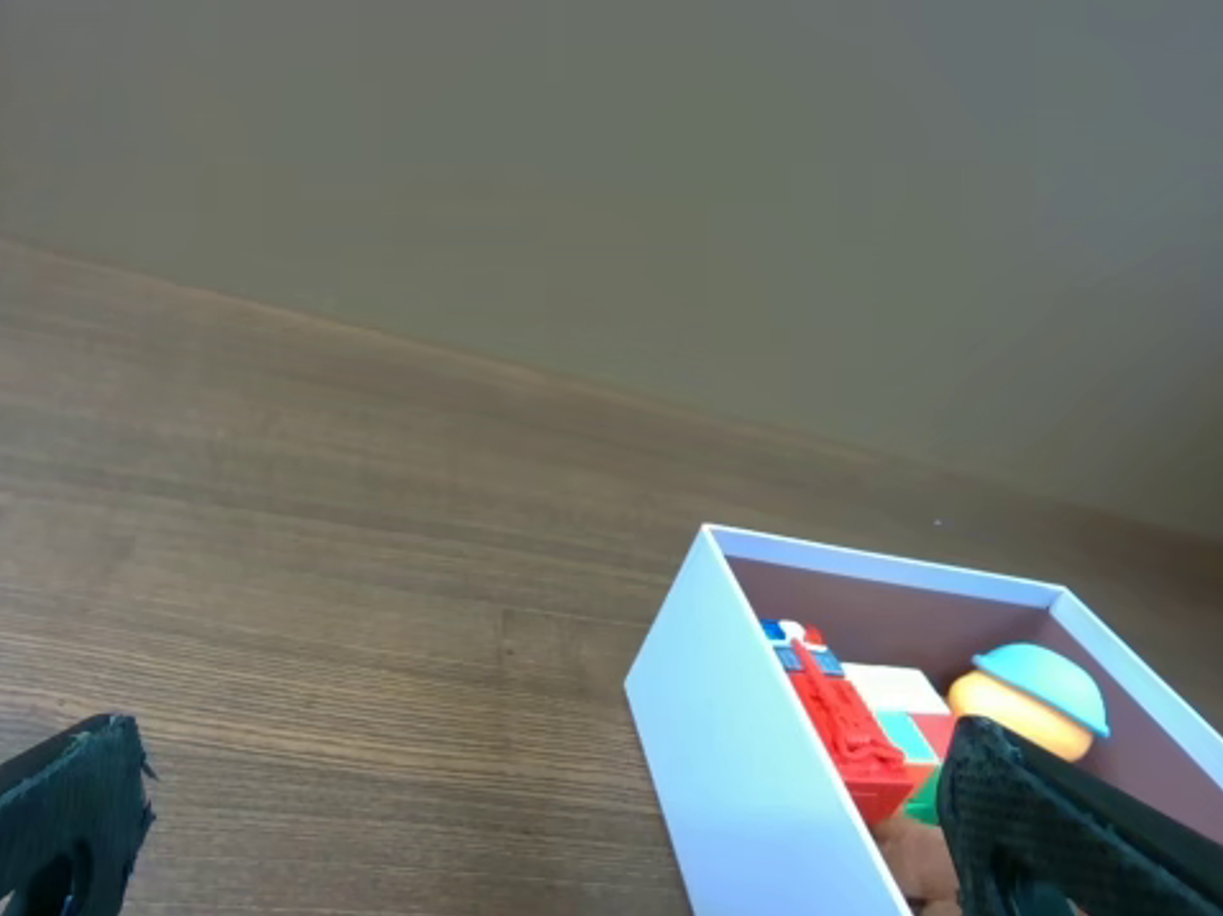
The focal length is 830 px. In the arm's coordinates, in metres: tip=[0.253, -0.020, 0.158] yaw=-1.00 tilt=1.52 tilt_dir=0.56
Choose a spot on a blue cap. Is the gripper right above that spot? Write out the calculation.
Blue cap: pixel (1037, 669)
Where the gripper would land: below the image
Gap right in the image ~ 0.239 m
Gap up in the image ~ 0.185 m
Image right, in the arm's axes = (cos(yaw), sin(yaw)) = (cos(-1.00), sin(-1.00)) = (0.540, -0.841)
Image up, in the arm's axes = (-sin(yaw), cos(yaw)) = (0.841, 0.540)
Move = gap right * image right + gap up * image up = 0.239 * (0.540, -0.841) + 0.185 * (0.841, 0.540) = (0.285, -0.101) m
Goal = tip + move = (0.253, -0.020) + (0.285, -0.101) = (0.538, -0.121) m
Distance to move = sqrt(0.285**2 + (-0.101)**2) = 0.302 m
Lined up (within 0.02 m)? 0.302 >= 0.02, so no
